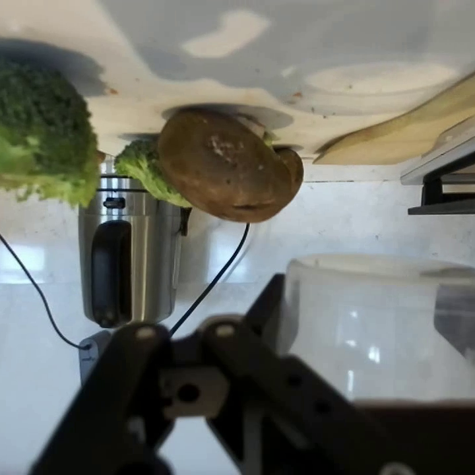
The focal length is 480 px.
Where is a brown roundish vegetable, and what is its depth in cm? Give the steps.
Pixel: (235, 179)
Opposite edges: (161, 132), (287, 202)
Apparent span = √((287 - 161)² + (202 - 132)²) = 144 px
Real span ≈ 6.1 cm
Distance = focal length · real span / apparent span = 480 · 6.1 / 144 = 20.3 cm
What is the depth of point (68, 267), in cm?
78.7
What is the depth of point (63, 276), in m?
0.789
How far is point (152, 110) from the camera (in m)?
0.204
